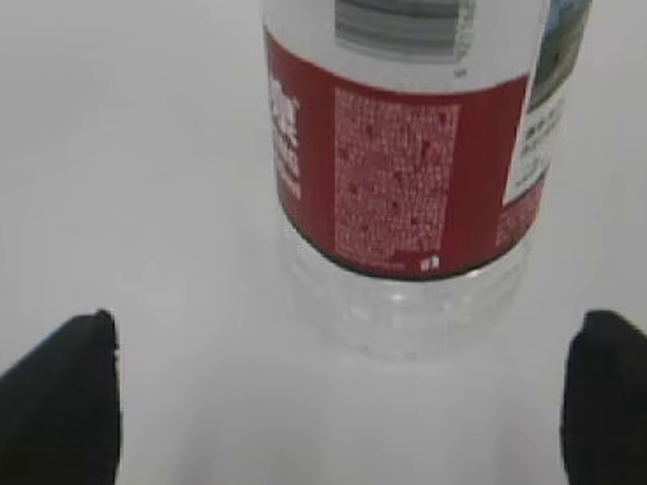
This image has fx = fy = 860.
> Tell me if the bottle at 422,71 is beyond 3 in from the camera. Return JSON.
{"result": true}
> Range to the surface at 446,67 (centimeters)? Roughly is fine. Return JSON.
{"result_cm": 14}
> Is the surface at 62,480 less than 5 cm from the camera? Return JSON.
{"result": false}
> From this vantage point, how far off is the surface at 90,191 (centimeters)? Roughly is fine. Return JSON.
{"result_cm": 25}
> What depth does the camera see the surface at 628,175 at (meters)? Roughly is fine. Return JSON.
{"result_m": 0.25}
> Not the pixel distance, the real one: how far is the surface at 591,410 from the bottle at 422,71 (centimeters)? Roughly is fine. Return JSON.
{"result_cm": 6}
